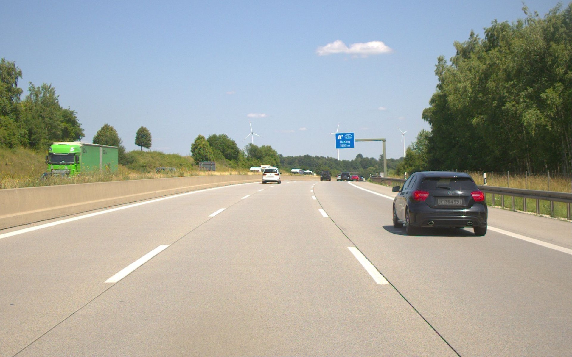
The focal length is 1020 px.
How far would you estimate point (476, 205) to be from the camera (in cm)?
2095

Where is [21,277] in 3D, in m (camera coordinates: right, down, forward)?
(-3.51, 1.36, 13.64)

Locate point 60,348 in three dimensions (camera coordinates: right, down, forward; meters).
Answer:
(-1.85, 1.43, 8.47)

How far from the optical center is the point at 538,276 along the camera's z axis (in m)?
14.4

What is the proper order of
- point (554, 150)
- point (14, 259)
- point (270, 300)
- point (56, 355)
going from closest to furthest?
point (56, 355) < point (270, 300) < point (14, 259) < point (554, 150)

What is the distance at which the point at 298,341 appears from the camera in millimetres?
8874

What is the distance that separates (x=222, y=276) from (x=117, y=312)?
3.58 m

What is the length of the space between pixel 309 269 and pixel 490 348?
6636mm

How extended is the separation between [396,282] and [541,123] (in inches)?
2359

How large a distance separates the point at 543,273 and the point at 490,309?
13.9 feet

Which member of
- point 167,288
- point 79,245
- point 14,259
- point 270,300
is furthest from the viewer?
point 79,245

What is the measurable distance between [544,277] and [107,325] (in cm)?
698

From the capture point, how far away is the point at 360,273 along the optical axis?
14.4 m

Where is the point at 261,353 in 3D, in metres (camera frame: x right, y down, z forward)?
(-0.19, 1.45, 8.28)

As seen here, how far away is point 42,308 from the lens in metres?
10.7

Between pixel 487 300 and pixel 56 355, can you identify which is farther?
pixel 487 300

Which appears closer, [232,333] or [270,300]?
[232,333]

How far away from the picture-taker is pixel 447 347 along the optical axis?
865 cm

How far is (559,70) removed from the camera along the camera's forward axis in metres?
73.8

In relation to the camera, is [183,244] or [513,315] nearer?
[513,315]

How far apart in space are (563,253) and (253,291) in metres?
8.08

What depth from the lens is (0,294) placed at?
11712 mm

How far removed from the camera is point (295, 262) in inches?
625
